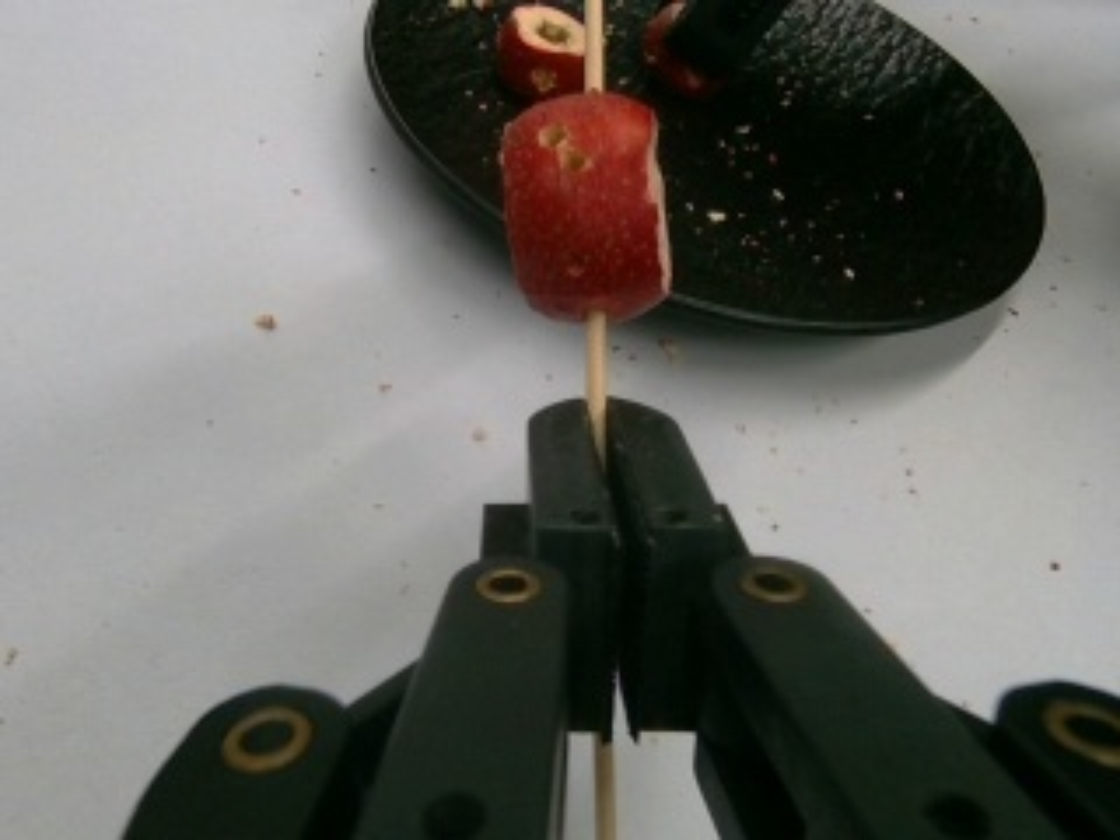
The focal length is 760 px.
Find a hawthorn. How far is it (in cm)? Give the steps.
Pixel: (582, 208)
Opposite edges: (577, 96), (592, 309)
Size in the image = √((592 - 577)² + (309 - 96)²) = 214 px
Physical size ≈ 2.5 cm
Distance from the camera = focal length · physical size / size in the image = 760 · 2.5 / 214 = 8.9 cm
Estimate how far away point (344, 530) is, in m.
0.149
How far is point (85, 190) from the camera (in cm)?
19.1
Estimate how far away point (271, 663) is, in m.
0.132
